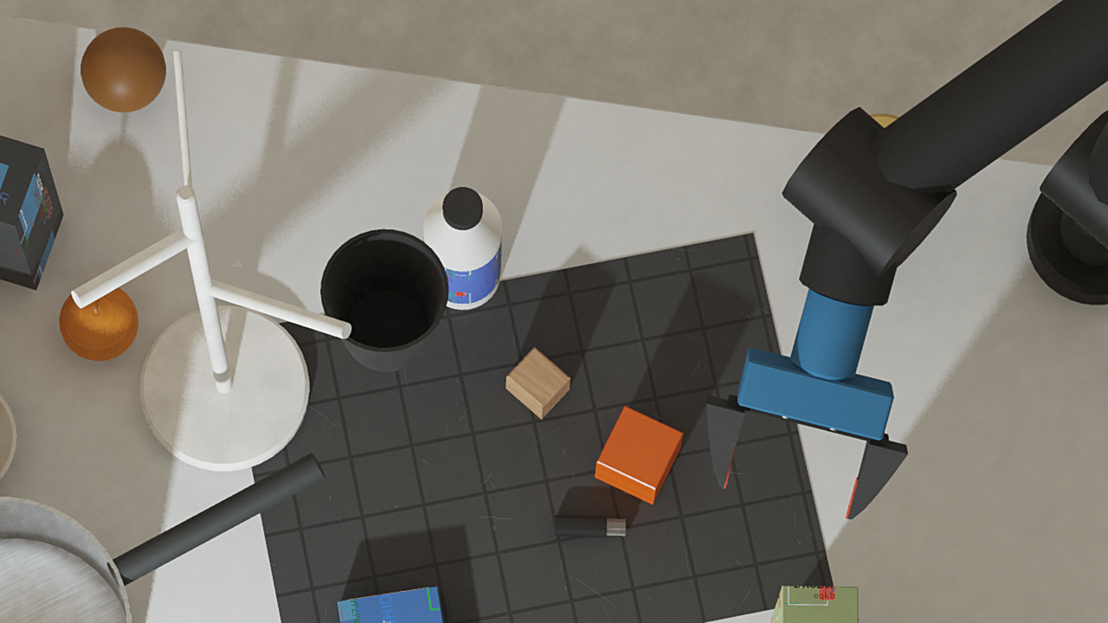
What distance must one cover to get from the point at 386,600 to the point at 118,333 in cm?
29.0

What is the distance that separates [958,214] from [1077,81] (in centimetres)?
54.5

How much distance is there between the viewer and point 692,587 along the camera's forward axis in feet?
10.949

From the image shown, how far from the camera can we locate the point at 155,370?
336.2cm

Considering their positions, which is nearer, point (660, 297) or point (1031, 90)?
point (1031, 90)

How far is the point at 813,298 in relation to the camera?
2980mm

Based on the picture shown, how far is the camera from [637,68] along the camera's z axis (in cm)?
419.0

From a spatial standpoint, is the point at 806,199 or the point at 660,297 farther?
the point at 660,297

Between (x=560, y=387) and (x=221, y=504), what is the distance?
11.50 inches

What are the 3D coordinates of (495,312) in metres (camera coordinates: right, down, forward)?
(-0.045, 0.001, 3.395)

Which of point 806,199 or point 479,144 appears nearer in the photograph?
point 806,199

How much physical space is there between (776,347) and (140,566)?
0.533 metres

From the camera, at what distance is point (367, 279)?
3.135 m

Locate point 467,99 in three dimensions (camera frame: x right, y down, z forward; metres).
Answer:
(-0.068, -0.167, 3.444)

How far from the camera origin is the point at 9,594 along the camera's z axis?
10.899ft

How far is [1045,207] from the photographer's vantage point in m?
3.392

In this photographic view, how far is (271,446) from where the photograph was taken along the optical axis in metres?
3.347
